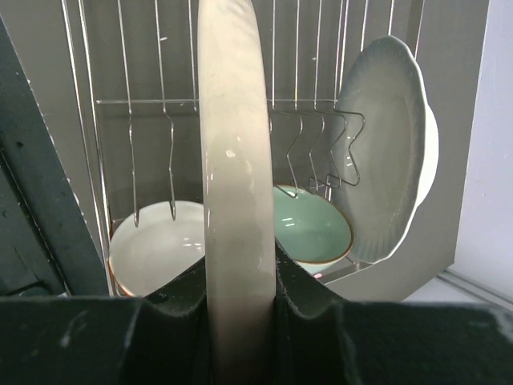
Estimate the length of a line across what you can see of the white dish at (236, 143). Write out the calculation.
Actual size ≈ 1.7 cm
Opposite edges: (203, 192), (271, 189)
Apparent size = √((271 - 203)² + (192 - 189)²) = 68 px
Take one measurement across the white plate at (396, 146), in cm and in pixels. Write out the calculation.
Actual size ≈ 18.5 cm
Opposite edges: (381, 260), (391, 36)
Apparent size = √((391 - 381)² + (260 - 36)²) = 224 px
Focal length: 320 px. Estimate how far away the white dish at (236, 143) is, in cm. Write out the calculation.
Distance = focal length · actual size / apparent size = 320 · 1.7 / 68 = 8.0 cm
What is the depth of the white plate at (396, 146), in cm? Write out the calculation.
Distance = focal length · actual size / apparent size = 320 · 18.5 / 224 = 26.4 cm
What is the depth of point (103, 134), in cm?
29.1
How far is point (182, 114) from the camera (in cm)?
32.3
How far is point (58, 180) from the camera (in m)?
0.289
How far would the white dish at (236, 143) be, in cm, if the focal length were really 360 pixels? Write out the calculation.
Distance = focal length · actual size / apparent size = 360 · 1.7 / 68 = 9.0 cm
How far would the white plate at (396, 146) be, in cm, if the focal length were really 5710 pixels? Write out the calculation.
Distance = focal length · actual size / apparent size = 5710 · 18.5 / 224 = 471.6 cm
